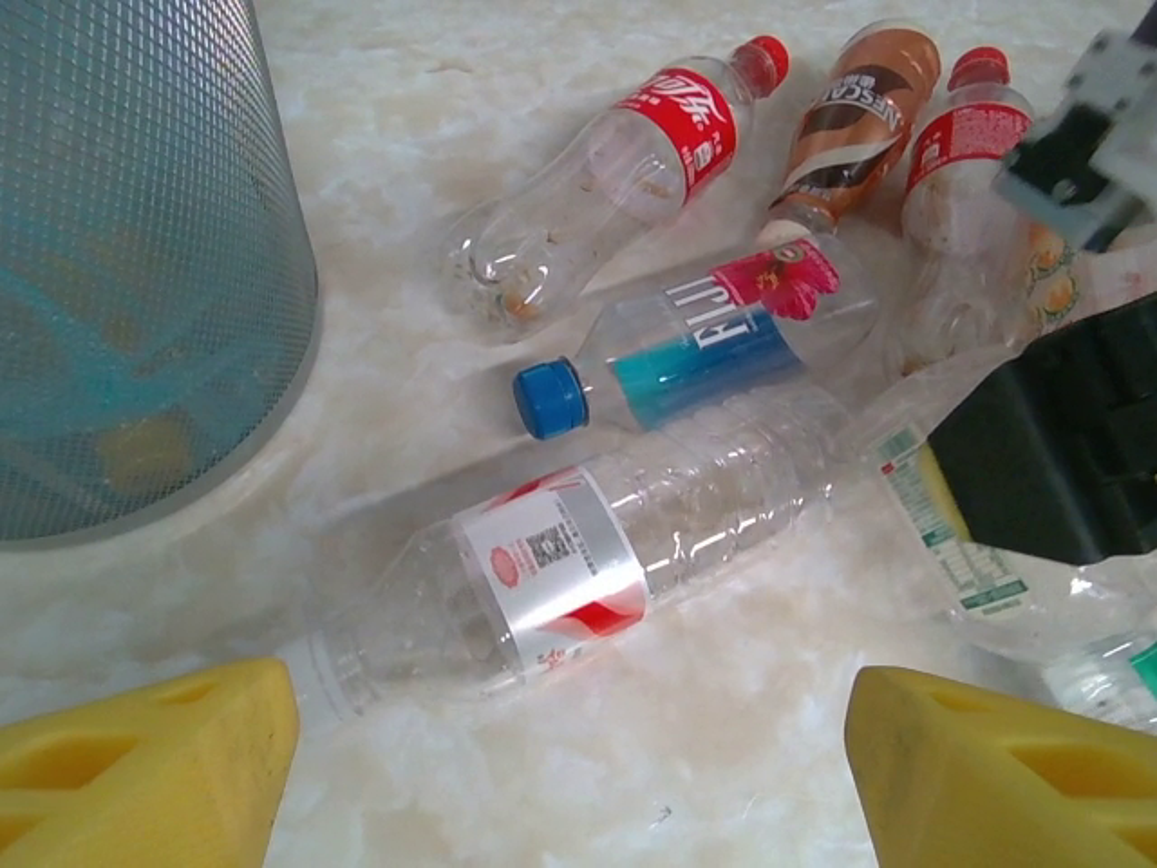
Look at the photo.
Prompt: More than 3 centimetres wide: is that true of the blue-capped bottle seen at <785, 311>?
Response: Yes.

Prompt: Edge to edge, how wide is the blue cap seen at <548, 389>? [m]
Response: 0.026 metres.

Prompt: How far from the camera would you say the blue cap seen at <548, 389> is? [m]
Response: 0.287 metres.

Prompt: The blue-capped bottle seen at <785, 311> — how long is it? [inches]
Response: 6.4 inches.

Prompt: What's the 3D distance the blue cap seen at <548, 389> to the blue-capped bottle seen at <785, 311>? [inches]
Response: 4.1 inches.

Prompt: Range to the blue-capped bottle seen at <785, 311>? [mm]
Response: 296 millimetres.

